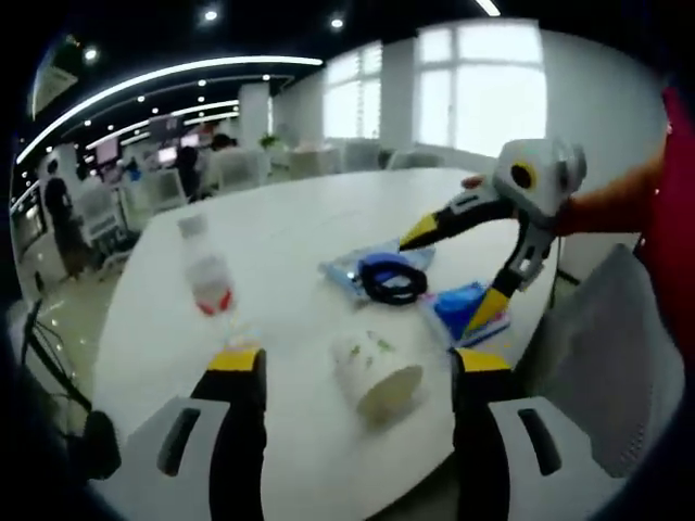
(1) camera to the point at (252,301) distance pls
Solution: around 0.337 m
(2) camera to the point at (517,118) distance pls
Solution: around 1.593 m
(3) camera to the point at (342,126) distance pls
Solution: around 3.698 m
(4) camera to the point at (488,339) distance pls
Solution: around 0.271 m
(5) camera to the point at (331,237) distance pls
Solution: around 0.547 m
